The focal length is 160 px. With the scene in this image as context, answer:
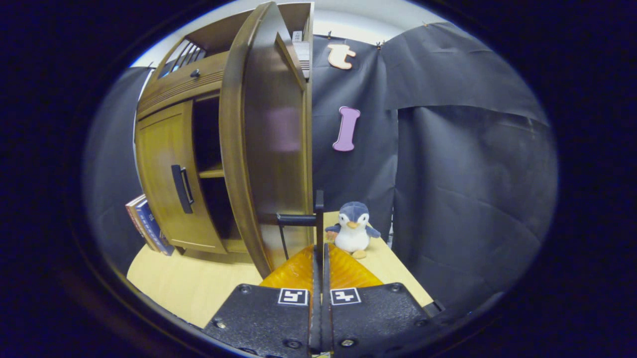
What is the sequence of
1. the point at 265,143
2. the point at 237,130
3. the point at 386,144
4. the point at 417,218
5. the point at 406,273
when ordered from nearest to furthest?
the point at 237,130
the point at 265,143
the point at 406,273
the point at 417,218
the point at 386,144

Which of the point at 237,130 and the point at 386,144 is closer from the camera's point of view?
the point at 237,130

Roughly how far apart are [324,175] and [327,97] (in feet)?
1.674

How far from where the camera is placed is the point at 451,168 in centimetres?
47.4

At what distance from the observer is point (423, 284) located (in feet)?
1.796

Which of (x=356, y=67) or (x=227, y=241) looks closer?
(x=227, y=241)

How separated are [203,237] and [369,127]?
100.3cm

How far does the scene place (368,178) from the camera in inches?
37.58

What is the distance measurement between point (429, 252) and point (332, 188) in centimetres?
69.2

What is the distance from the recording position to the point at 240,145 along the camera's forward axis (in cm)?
8.2

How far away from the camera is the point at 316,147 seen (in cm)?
83.3

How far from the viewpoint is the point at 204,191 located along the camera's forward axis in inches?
13.43

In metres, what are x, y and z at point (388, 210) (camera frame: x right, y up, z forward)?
(0.486, -0.220, 1.019)

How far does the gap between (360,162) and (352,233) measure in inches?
21.64

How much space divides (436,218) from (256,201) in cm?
75.3

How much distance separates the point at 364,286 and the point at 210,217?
43.9 cm

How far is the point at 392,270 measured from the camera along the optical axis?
40.9 cm

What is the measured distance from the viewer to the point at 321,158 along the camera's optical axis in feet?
2.825

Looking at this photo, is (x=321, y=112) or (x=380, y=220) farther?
(x=380, y=220)

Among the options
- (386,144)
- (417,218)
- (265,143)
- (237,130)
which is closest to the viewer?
(237,130)

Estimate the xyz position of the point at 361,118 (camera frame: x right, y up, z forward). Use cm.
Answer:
(24.6, 43.0, 83.5)

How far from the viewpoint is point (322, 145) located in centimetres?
83.7

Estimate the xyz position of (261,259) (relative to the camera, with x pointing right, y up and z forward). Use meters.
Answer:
(-0.048, -0.073, 0.112)
